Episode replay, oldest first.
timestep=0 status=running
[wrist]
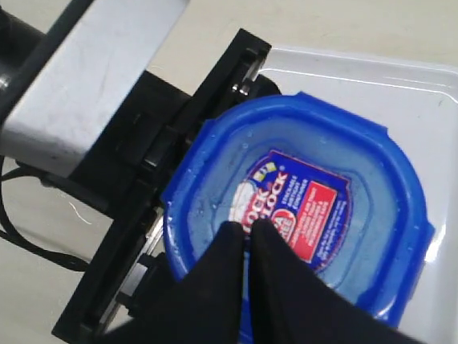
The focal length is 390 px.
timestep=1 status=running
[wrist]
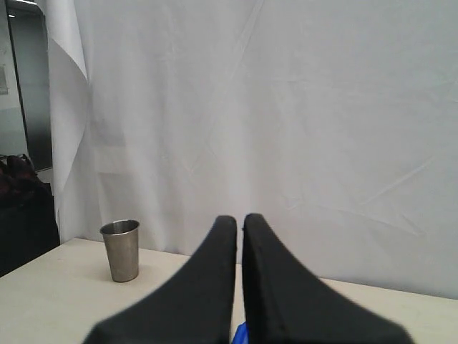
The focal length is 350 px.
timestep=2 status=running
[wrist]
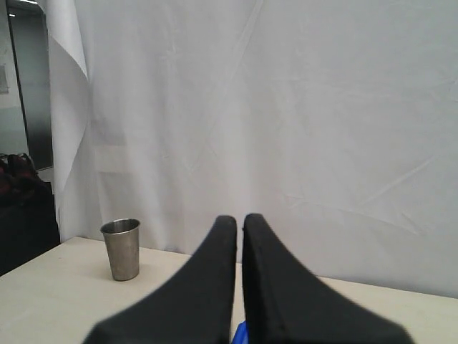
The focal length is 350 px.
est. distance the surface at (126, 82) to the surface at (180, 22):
216 mm
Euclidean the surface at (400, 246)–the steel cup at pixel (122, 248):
609 mm
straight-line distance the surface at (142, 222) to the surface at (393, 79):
719 mm
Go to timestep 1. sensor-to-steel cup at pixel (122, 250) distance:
819 mm
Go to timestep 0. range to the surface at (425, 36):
316 mm
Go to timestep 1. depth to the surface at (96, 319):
663 mm
